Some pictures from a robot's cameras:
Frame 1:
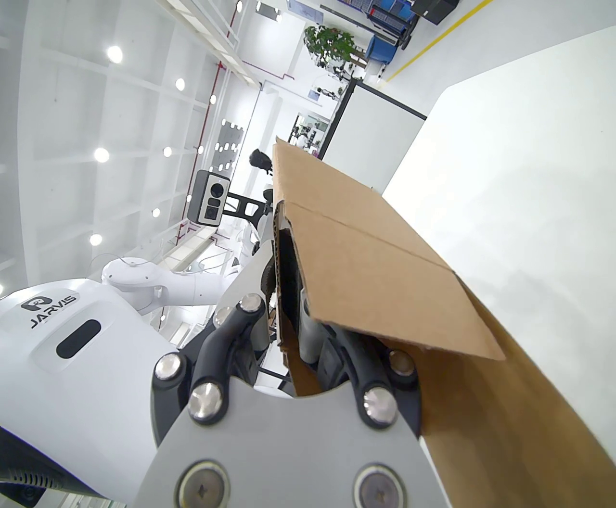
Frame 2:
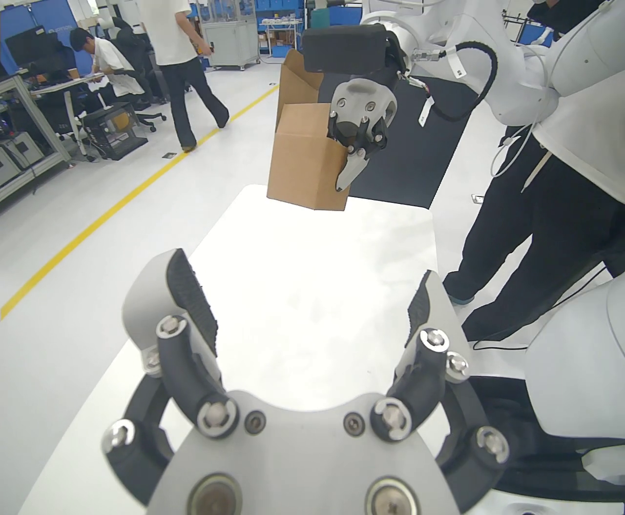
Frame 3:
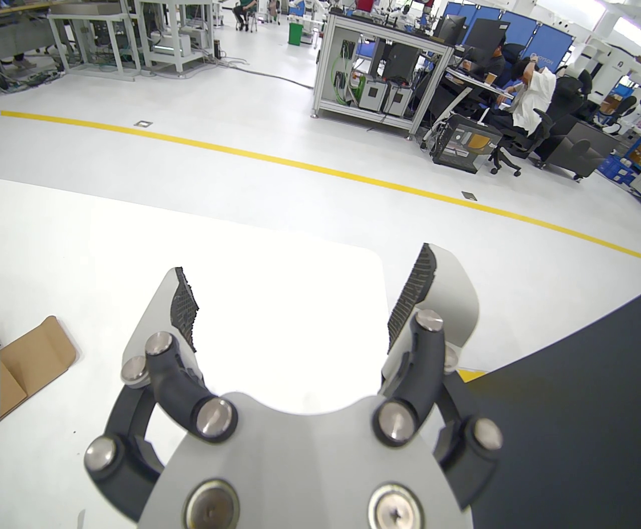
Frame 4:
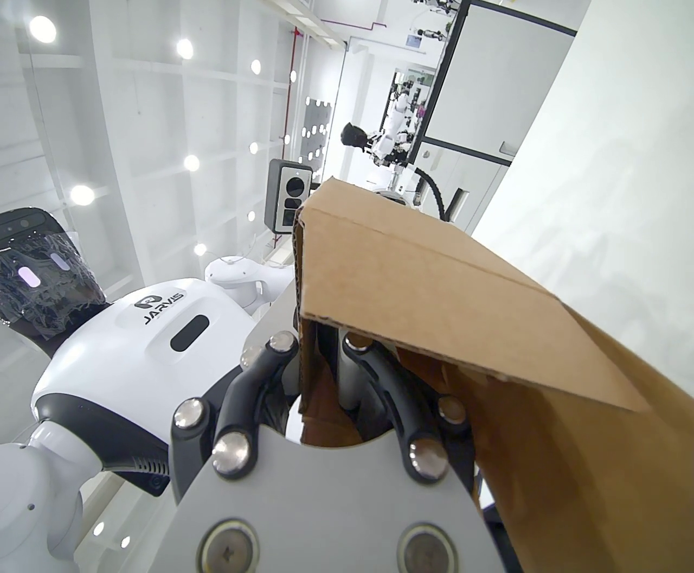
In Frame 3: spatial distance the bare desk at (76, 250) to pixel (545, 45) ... 7.1 m
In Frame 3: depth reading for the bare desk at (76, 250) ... 0.4 m
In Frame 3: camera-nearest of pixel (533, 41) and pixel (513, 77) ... Pixel (513, 77)
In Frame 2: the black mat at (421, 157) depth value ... 1.1 m
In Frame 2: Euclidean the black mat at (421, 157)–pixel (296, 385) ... 1.1 m
